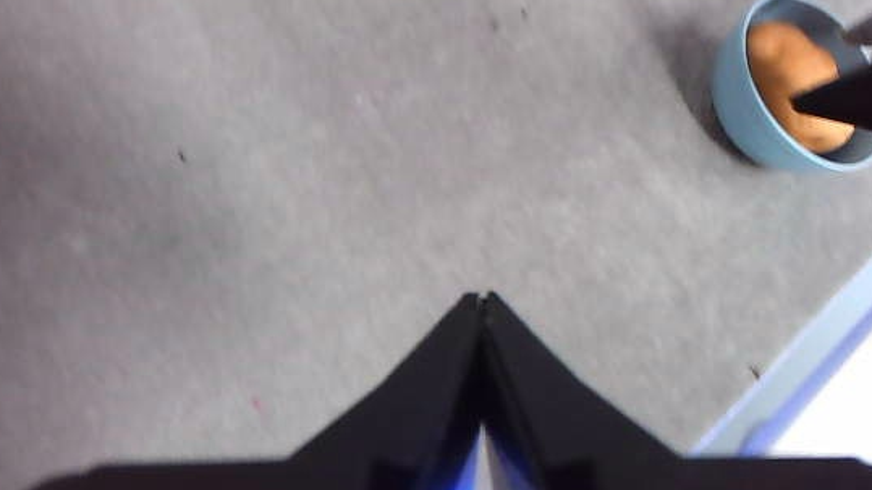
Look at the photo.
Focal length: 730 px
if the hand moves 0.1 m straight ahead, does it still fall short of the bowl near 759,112 Yes.
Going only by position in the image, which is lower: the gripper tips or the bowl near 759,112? The gripper tips.
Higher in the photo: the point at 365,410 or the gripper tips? The gripper tips.
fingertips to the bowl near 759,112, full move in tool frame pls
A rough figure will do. 0.16 m right, 0.05 m down and 0.31 m forward.
